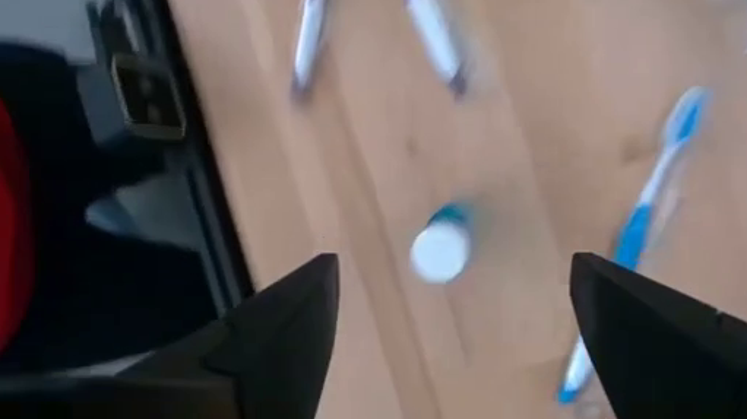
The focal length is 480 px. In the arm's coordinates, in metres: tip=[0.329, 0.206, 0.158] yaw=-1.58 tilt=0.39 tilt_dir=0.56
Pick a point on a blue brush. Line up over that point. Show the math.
Blue brush: at (683, 121)
Where the gripper would land: (498, 216)
Gap right in the picture ~ 0.094 m
Gap up in the picture ~ 0.052 m
Picture right, in the arm's axes = (cos(yaw), sin(yaw)) = (cos(-1.58), sin(-1.58)) = (-0.009, -1.000)
Picture up, in the arm's axes = (-sin(yaw), cos(yaw)) = (1.000, -0.009)
Move = gap right * picture right + gap up * picture up = 0.094 * (-0.009, -1.000) + 0.052 * (1.000, -0.009) = (0.051, -0.094) m
Target = tip + move = (0.329, 0.206) + (0.051, -0.094) = (0.380, 0.112) m
Distance to move = sqrt(0.051**2 + (-0.094)**2) = 0.107 m
Already lined up (within 0.02 m)? 0.107 >= 0.02, so no
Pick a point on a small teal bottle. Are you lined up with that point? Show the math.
Small teal bottle: at (442, 247)
Where the gripper would land: (498, 216)
Gap right in the picture ~ -0.018 m
Gap up in the picture ~ -0.006 m
Picture right, in the arm's axes = (cos(yaw), sin(yaw)) = (cos(-1.58), sin(-1.58)) = (-0.009, -1.000)
Picture up, in the arm's axes = (-sin(yaw), cos(yaw)) = (1.000, -0.009)
Move = gap right * picture right + gap up * picture up = -0.018 * (-0.009, -1.000) + (-0.006) * (1.000, -0.009) = (-0.006, 0.018) m
Target = tip + move = (0.329, 0.206) + (-0.006, 0.018) = (0.323, 0.224) m
Distance to move = sqrt((-0.006)**2 + 0.018**2) = 0.019 m
Lined up (within 0.02 m)? 0.019 < 0.02, so yes
